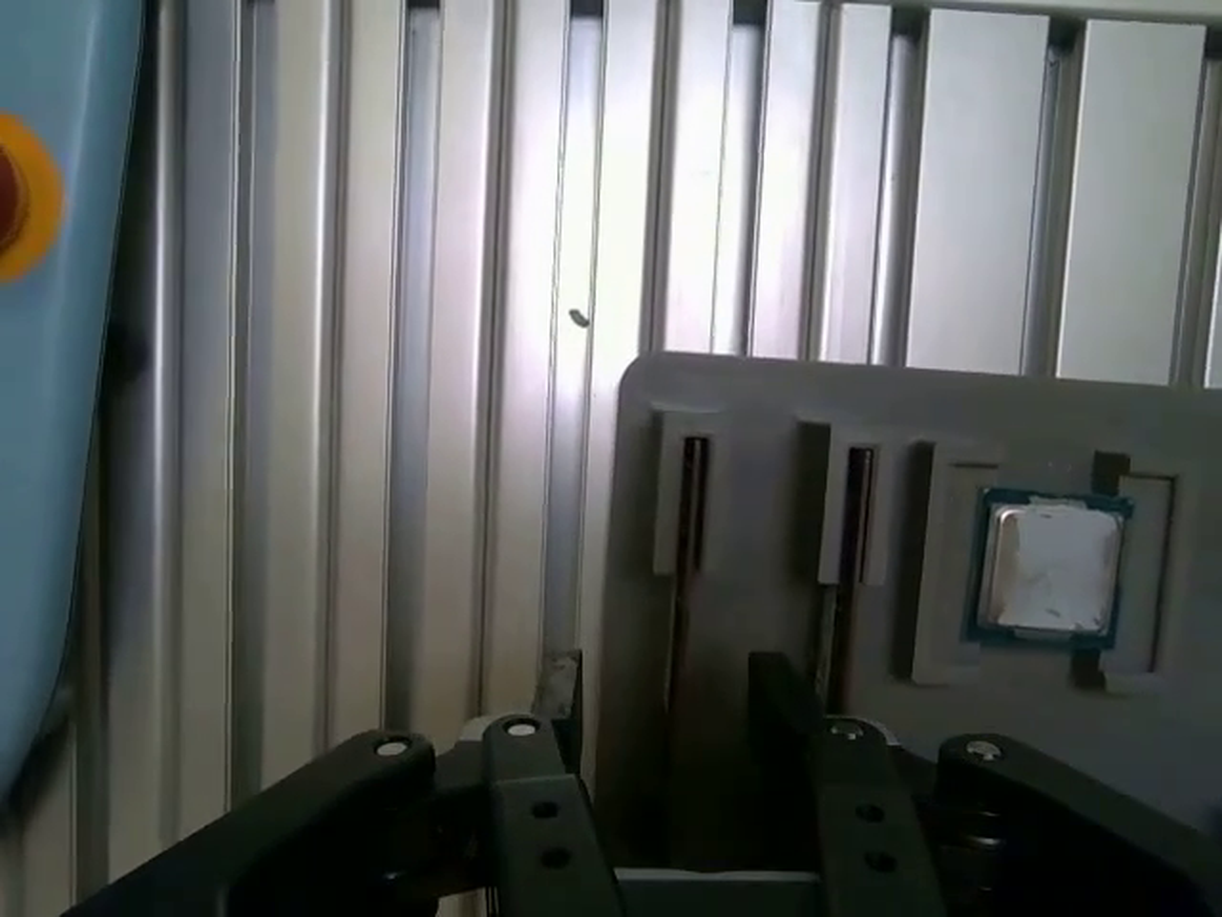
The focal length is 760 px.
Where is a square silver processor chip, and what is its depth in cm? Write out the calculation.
Position in the image: (1051, 549)
Opposite edges: (1044, 636), (1057, 501)
Size in pixels = sqrt((1057 - 1044)^2 + (636 - 501)^2) = 136 px
Physical size ≈ 3.2 cm
Depth = focal length * physical size / size in pixels = 760 * 3.2 / 136 = 17.9 cm
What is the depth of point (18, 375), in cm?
15.2
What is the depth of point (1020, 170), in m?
0.186
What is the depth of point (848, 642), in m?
0.185
